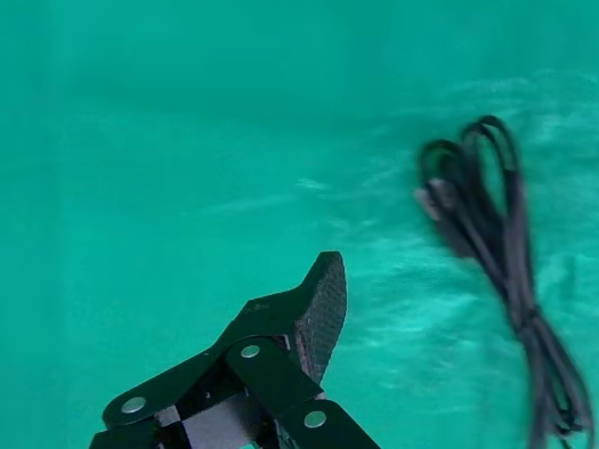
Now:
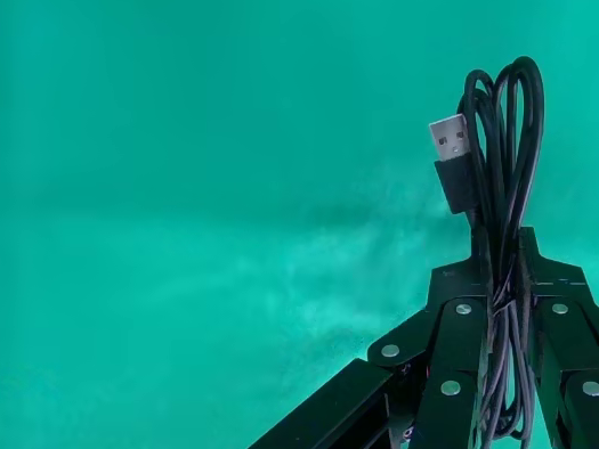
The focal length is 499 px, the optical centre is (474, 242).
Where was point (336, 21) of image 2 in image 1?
out of view
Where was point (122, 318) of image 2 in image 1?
[156, 226]
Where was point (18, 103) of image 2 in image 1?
out of view
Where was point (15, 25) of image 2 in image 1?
out of view
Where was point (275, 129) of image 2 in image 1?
[343, 0]
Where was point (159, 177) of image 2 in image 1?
[199, 54]
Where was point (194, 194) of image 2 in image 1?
[241, 78]
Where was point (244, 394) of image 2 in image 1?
hidden
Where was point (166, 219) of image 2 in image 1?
[207, 108]
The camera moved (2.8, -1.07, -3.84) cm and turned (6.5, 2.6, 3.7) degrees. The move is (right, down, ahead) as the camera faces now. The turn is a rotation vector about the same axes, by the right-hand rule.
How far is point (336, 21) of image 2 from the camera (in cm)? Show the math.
Same point in image 1: out of view, so can't triangulate
Estimated depth ≈ 20.9 cm
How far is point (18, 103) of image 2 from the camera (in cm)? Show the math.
Same point in image 1: out of view, so can't triangulate
Estimated depth ≈ 19.1 cm
